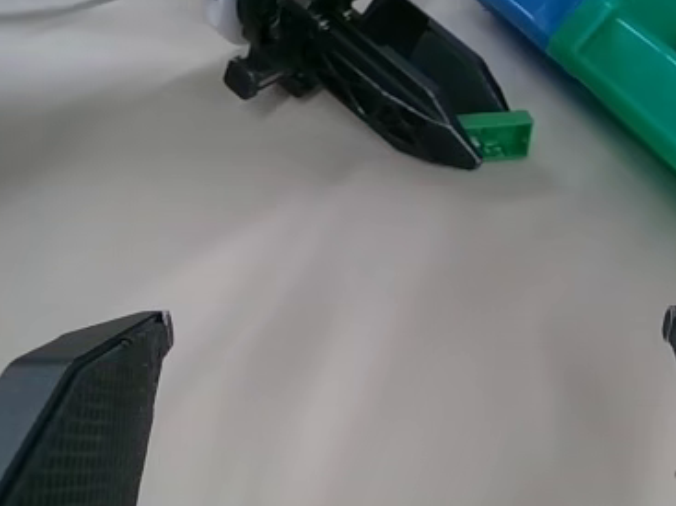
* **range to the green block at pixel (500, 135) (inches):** 10.5
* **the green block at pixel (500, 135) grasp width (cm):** 2.3
